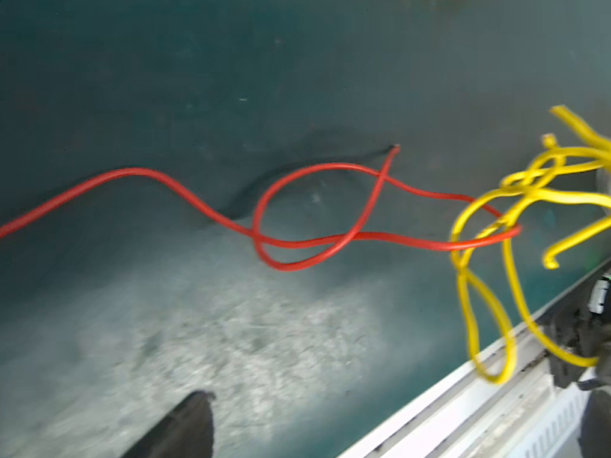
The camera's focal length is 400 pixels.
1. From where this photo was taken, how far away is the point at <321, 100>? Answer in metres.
0.239
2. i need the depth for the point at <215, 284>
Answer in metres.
0.218
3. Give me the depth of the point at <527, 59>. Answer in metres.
0.327
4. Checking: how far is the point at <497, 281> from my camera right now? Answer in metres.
0.314
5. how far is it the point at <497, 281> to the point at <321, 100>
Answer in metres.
0.201
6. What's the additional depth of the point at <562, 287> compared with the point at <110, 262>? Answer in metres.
0.159
